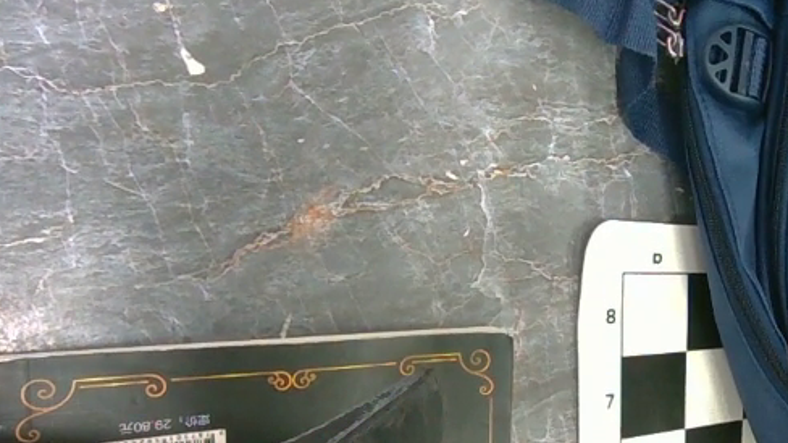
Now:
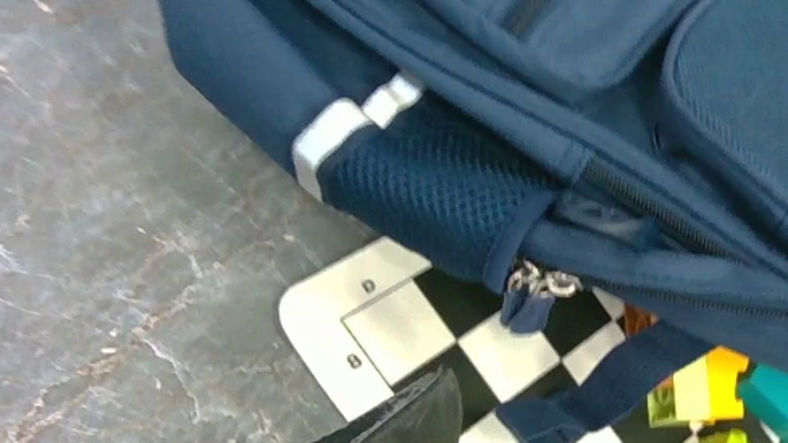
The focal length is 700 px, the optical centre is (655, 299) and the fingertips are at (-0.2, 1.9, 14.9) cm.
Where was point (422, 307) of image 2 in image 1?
[680, 304]
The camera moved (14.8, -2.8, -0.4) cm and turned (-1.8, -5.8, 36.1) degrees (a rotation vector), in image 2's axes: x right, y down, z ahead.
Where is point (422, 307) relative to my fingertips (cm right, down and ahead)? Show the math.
Same point in image 1: (680, 304)
Lens distortion: small
Without the rotation = (680, 304) rotated by (1.8, 5.8, -36.1) degrees = (738, 246)
Parallax in x = 738 - 422 = 316 px
Pixels from centre = 738 - 655 = 83 px
Depth = (focal length · move right - pixels from centre · move ahead) / parallax = (700 · 14.8 - 83 · (-0.4)) / 316 = (10360 - (-33.2)) / 316 = 10393.2 / 316 = 32.9 cm
Right of the camera = (x - centre x) · depth / focal length = (422 - 655) · 32.9 / 700 = -11.0 cm
Down from the camera = (y - centre y) · depth / focal length = (307 - 299) · 32.9 / 700 = 0.4 cm
From the fingertips = (right, down, depth) - fingertips = (-11.0, 0.4, 32.9) - (-0.2, 1.9, 14.9) = (-10.8, -1.5, 18.0) cm
Between the fingers? no
